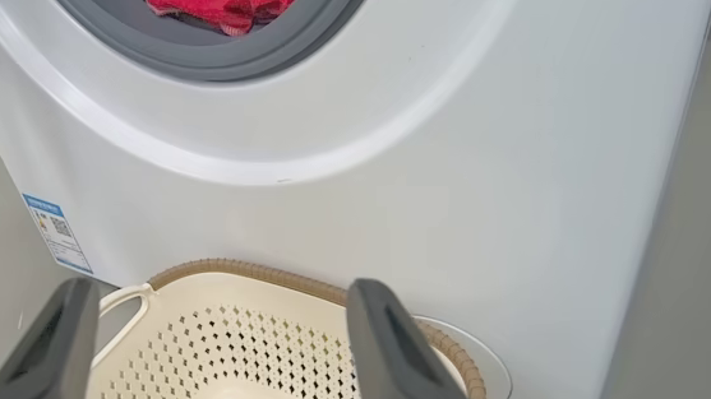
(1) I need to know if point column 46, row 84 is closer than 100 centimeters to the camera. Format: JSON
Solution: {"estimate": true}
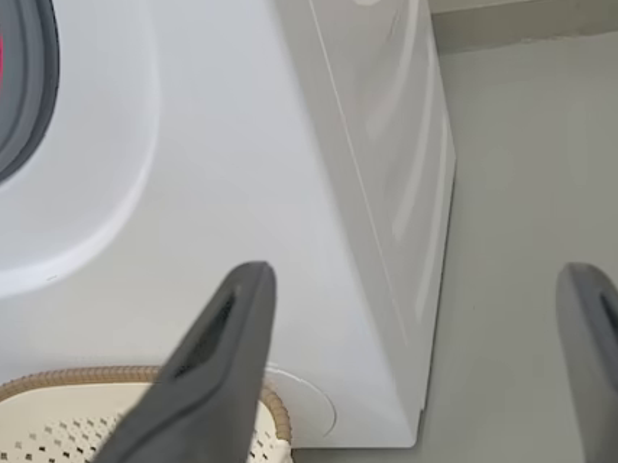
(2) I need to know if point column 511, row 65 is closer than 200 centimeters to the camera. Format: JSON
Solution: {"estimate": true}
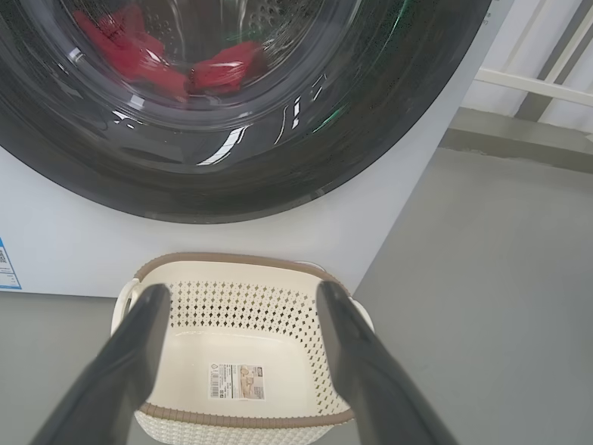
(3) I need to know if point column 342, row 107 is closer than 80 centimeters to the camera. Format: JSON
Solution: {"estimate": true}
